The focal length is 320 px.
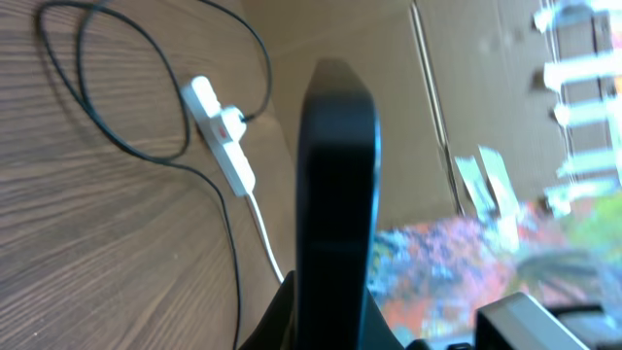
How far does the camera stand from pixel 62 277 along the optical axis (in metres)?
0.244

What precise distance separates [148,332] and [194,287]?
3.39 inches

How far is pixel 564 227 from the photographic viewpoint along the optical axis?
35.69 inches

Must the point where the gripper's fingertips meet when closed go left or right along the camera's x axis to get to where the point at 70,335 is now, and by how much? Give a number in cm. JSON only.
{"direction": "left", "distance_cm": 18.4}

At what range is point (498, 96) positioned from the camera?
0.849 m

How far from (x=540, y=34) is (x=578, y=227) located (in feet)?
1.807

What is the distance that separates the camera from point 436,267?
0.995 metres

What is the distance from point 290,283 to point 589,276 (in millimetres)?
1218

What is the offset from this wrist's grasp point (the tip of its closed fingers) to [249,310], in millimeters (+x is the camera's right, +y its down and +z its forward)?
(-99, 182, 406)

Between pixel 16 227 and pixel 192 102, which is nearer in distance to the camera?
pixel 16 227

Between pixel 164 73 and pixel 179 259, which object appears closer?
pixel 179 259

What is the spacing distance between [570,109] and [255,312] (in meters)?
0.930

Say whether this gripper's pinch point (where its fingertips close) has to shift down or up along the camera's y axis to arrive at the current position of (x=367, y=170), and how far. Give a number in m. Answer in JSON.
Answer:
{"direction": "up", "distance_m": 0.034}

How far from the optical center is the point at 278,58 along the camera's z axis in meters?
0.911

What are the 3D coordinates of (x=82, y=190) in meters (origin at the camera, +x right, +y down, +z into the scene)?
(-0.205, 0.013, 0.279)

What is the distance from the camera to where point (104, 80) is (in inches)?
13.21

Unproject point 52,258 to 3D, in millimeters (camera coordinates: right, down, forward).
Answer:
(-200, 64, 241)

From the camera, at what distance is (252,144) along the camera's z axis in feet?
2.289

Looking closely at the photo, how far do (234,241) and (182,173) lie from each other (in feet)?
0.488

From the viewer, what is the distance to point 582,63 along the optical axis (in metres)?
0.800

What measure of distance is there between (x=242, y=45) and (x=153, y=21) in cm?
37.0

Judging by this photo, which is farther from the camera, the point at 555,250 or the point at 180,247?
the point at 555,250

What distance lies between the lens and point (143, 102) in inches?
15.16

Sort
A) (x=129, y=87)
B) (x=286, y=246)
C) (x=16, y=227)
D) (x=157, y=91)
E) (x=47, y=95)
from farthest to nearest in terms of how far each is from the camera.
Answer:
1. (x=286, y=246)
2. (x=157, y=91)
3. (x=129, y=87)
4. (x=47, y=95)
5. (x=16, y=227)

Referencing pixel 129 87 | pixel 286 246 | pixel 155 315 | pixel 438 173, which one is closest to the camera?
pixel 155 315

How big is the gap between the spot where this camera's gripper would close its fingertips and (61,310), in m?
0.247

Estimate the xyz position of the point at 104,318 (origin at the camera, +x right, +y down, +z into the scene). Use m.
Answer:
(-0.178, 0.122, 0.268)
